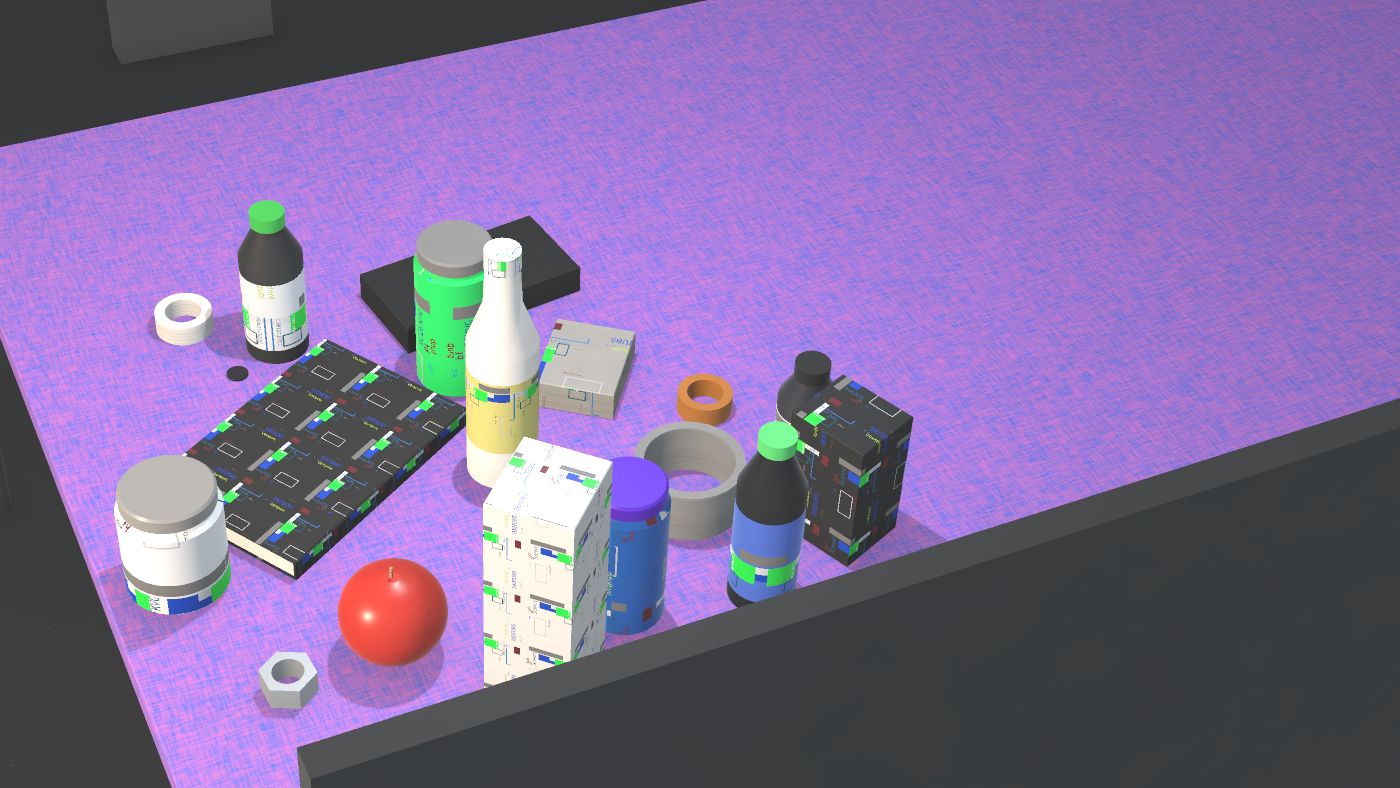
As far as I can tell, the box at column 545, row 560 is one hundred sixty centimetres from the camera.
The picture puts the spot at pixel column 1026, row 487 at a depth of one hundred ninety-three centimetres.
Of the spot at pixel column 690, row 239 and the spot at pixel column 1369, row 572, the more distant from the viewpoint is the spot at pixel column 690, row 239.
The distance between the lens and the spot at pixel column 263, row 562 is one hundred eighty-one centimetres.
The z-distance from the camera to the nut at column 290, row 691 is one hundred sixty-nine centimetres.
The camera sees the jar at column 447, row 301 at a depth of one hundred ninety centimetres.
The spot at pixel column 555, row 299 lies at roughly two hundred eight centimetres from the camera.
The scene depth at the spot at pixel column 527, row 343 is one hundred eighty-one centimetres.
